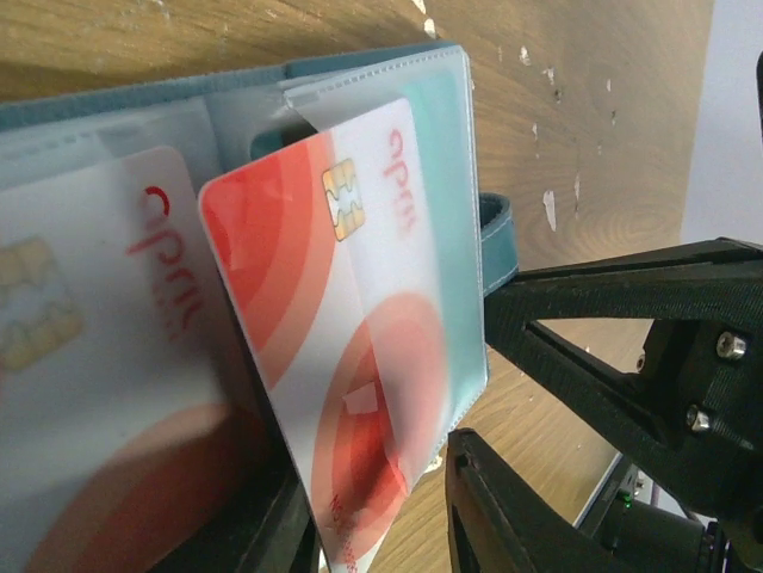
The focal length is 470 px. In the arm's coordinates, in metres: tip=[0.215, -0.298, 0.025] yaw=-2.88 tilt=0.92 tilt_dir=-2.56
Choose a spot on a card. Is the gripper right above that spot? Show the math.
Card: pixel (318, 227)
Spot straight below the gripper: (383, 459)
Error right in the image ≈ -0.019 m
Error up in the image ≈ 0.048 m
Image right, in the arm's axes = (cos(yaw), sin(yaw)) = (cos(-2.88), sin(-2.88)) = (-0.966, -0.259)
Image up, in the arm's axes = (-sin(yaw), cos(yaw)) = (0.259, -0.966)
Move = error right · image right + error up · image up = -0.019 · (-0.966, -0.259) + 0.048 · (0.259, -0.966) = (0.031, -0.041) m
New position = tip + move = (0.215, -0.298) + (0.031, -0.041) = (0.246, -0.339) m
Distance to move = √(0.031² + (-0.041)²) = 0.051 m
Lined up (within 0.02 m)? 0.051 ≥ 0.02, so no
